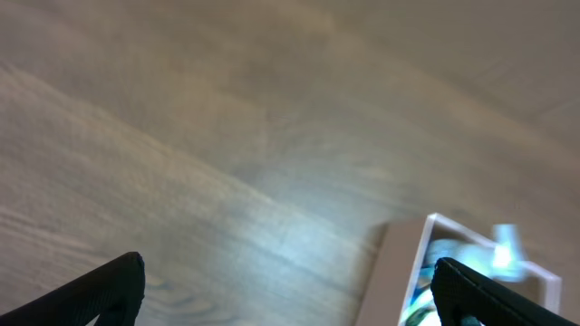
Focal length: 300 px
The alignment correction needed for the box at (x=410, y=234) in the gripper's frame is 0.154 metres to the right and 0.178 metres down.
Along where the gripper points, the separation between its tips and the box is 0.231 metres.
